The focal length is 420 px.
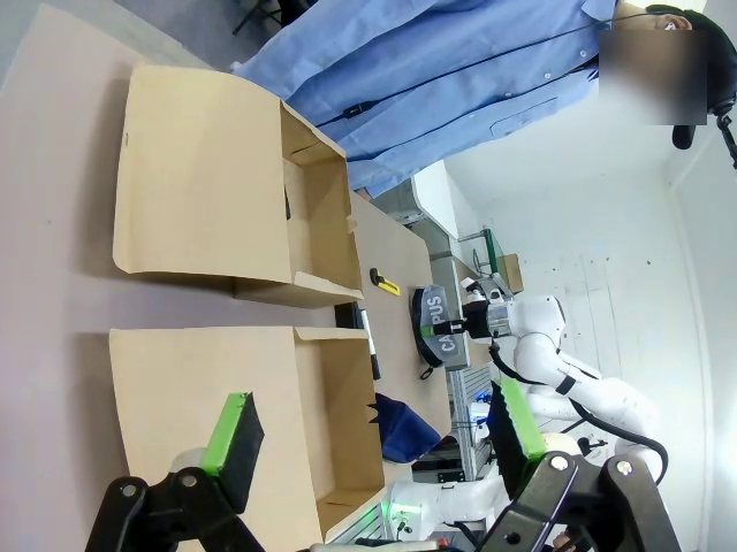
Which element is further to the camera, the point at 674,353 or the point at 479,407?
the point at 674,353

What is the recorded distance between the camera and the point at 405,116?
0.791m

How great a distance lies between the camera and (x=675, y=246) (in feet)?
10.555

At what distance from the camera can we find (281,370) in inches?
15.78

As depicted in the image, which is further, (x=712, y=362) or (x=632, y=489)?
(x=712, y=362)

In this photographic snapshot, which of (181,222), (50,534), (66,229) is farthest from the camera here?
(181,222)

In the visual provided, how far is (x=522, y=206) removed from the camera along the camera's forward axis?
3856 mm

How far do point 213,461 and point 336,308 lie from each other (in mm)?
593

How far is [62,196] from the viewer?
0.944 ft

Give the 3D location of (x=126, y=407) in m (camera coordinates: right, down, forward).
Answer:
(-0.183, 0.095, 0.269)

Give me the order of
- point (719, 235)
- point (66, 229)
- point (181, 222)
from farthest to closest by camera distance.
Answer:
point (719, 235)
point (181, 222)
point (66, 229)

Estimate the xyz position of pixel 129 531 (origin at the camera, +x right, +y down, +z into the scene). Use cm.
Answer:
(-5.4, 5.6, 7.1)

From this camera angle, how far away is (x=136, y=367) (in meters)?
0.285

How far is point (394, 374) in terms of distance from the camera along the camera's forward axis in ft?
2.778

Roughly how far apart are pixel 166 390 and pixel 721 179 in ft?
13.438

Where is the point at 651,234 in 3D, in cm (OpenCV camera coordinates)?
(270.0, -46.0, 333.3)

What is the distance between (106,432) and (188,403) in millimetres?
81

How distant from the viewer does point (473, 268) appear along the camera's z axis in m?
2.378

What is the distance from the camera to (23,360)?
0.233m

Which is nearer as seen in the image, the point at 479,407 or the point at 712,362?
the point at 479,407

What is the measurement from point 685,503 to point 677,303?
1996 mm

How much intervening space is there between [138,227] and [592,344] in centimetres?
392.0

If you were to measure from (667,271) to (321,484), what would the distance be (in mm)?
3951
